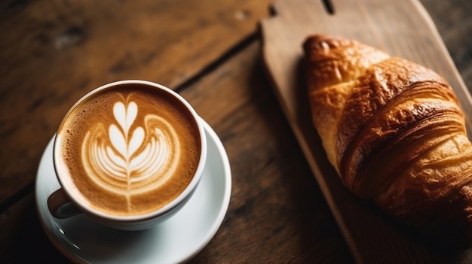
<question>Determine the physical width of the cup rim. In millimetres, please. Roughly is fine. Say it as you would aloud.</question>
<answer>Ninety-four millimetres.</answer>
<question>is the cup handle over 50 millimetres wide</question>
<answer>No.</answer>
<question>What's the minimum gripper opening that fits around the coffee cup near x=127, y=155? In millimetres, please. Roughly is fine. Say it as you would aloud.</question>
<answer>Ninety-five millimetres.</answer>
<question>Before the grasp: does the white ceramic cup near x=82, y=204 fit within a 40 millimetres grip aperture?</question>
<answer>No.</answer>
